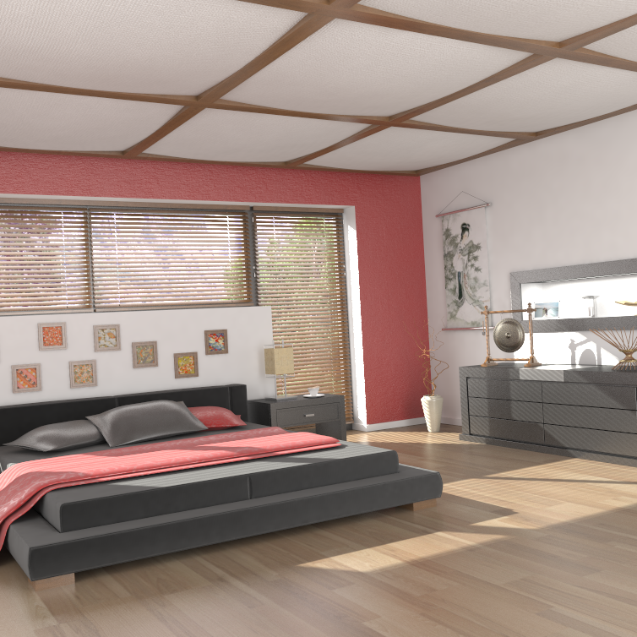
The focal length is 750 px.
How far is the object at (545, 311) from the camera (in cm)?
621.1
